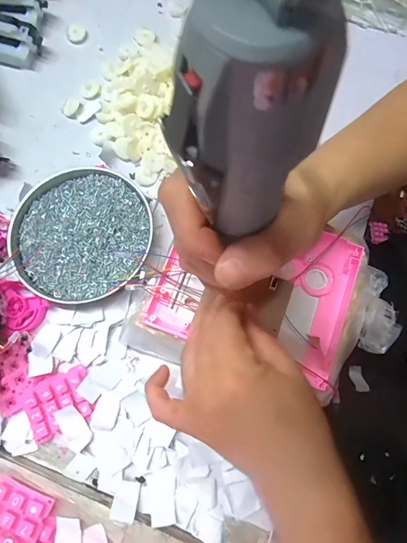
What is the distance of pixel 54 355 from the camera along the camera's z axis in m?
0.320

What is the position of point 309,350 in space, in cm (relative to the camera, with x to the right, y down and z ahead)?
(8.9, 6.7, 29.0)

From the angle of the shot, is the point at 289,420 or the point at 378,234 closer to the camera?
the point at 289,420

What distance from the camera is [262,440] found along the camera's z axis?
202 mm

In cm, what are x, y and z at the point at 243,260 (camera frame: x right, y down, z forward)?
(1.8, -0.5, 15.6)

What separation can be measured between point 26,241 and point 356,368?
384 millimetres

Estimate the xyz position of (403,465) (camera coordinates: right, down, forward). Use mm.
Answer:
(208, 202, 357)

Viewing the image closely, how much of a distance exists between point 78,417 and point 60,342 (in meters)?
0.070

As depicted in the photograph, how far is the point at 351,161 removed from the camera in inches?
8.95

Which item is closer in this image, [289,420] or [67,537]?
[289,420]

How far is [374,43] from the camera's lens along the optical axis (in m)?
0.422

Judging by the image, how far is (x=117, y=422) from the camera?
1.009ft

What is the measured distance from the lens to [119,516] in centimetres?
28.3

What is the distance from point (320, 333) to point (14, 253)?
297 mm

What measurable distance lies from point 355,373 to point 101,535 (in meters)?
0.302

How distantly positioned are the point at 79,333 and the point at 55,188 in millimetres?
151

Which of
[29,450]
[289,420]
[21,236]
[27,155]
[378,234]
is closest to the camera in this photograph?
[289,420]

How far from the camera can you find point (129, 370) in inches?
12.68

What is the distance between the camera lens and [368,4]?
420 mm

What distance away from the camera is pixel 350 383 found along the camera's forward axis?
0.395 m

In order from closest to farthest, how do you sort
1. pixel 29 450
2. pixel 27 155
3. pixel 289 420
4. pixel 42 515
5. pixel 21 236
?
pixel 289 420 < pixel 42 515 < pixel 29 450 < pixel 21 236 < pixel 27 155

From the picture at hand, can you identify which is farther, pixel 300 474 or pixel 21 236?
pixel 21 236

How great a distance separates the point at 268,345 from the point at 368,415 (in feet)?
0.756
